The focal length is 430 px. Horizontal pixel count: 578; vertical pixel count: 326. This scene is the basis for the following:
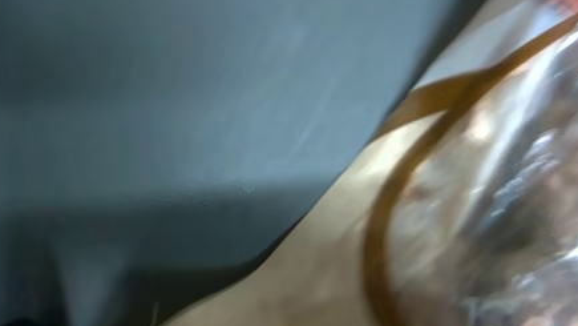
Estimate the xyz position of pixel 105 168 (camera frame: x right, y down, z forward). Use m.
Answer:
(-0.038, 0.001, 0.088)

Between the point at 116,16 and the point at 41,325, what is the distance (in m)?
0.07

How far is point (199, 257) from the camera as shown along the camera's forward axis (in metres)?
0.09

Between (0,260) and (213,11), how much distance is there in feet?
0.23

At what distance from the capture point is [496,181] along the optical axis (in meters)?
0.09

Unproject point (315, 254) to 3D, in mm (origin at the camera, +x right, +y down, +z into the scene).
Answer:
(5, 19, 91)

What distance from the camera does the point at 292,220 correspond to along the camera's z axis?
0.315 feet

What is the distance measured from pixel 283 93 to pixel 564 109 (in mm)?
57

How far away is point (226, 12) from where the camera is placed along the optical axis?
9.0 cm

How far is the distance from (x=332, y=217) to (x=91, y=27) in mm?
62

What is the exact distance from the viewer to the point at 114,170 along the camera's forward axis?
3.47 inches

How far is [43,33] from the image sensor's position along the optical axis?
8.3 cm

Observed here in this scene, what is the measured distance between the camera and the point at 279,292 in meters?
0.09

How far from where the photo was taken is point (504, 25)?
3.74 inches

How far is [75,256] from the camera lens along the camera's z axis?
0.289 feet

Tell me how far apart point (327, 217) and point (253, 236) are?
0.056 ft

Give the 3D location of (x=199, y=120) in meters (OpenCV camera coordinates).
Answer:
(-0.019, -0.009, 0.091)

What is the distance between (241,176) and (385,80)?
38 mm
